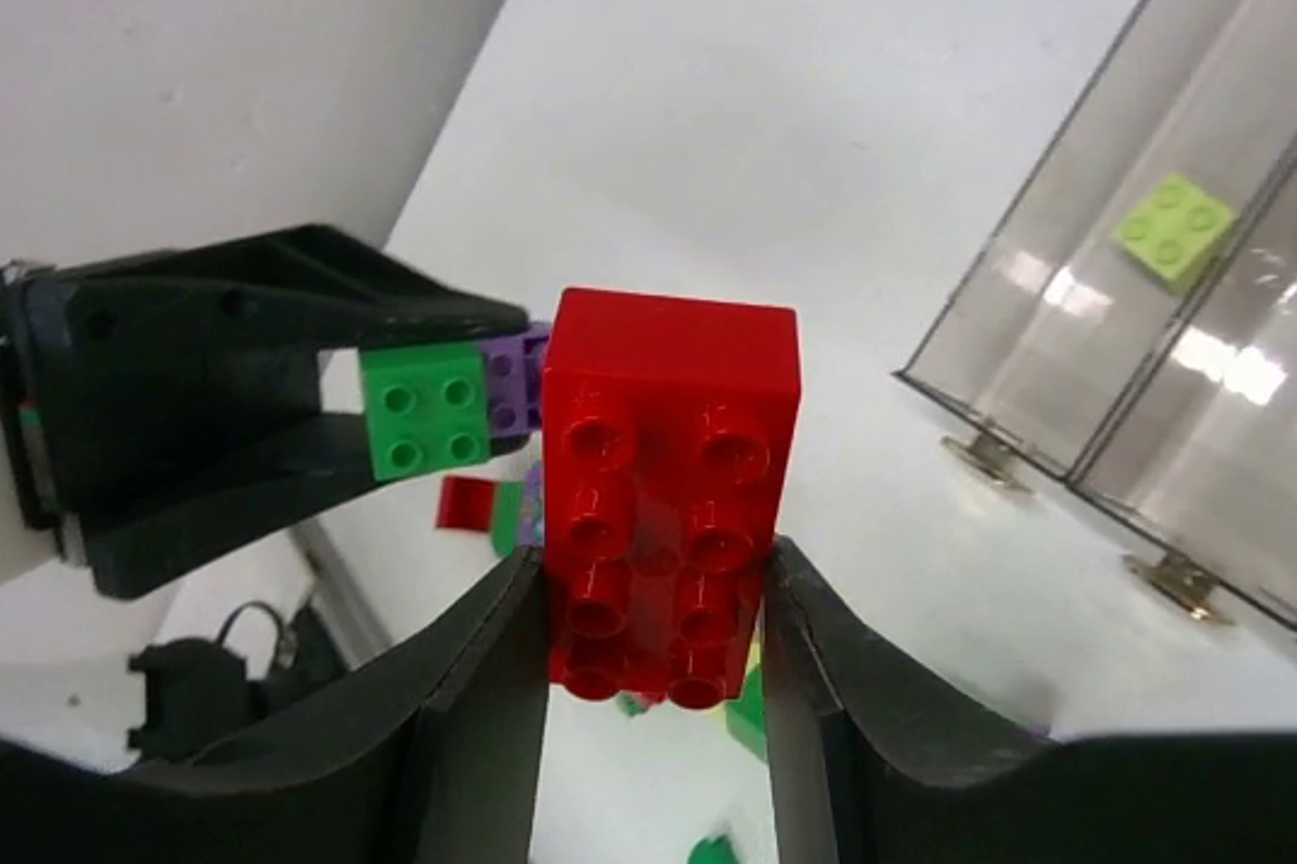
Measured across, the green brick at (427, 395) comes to 32 mm.
